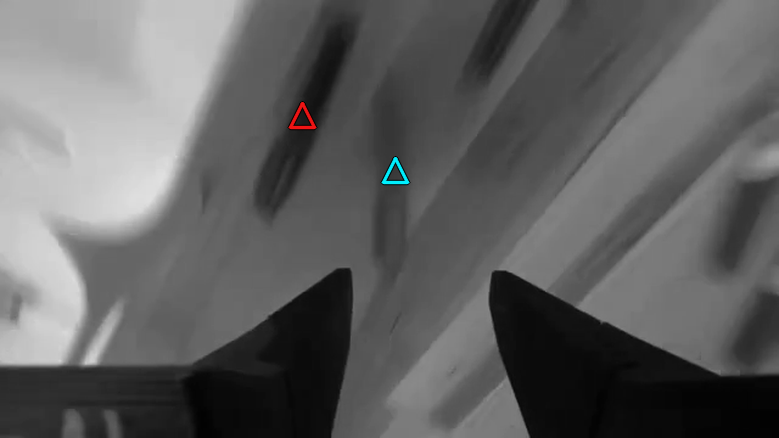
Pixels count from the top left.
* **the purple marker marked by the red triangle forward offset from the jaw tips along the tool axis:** 7.3 centimetres.
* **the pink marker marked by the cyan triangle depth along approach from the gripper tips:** 6.9 centimetres.
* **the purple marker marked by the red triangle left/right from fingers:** Left by 4.8 centimetres.
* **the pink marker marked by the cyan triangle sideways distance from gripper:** Left by 0.9 centimetres.
